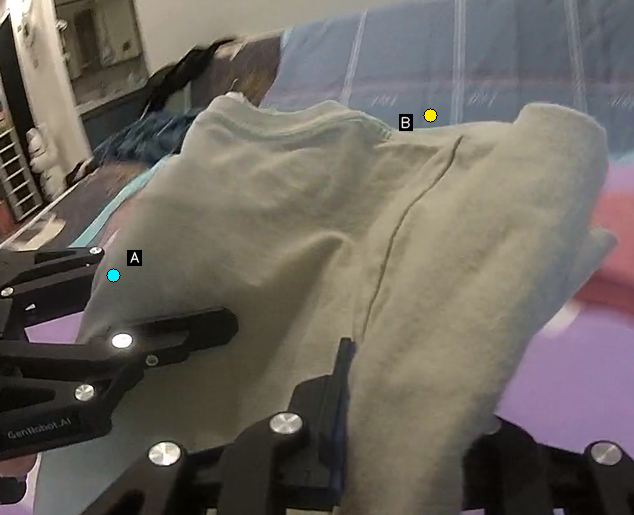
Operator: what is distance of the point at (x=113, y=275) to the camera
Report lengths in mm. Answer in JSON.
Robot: {"value_mm": 140}
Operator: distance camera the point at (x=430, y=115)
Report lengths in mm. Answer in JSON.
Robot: {"value_mm": 916}
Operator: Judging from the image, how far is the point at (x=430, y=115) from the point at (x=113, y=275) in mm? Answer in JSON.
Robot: {"value_mm": 927}
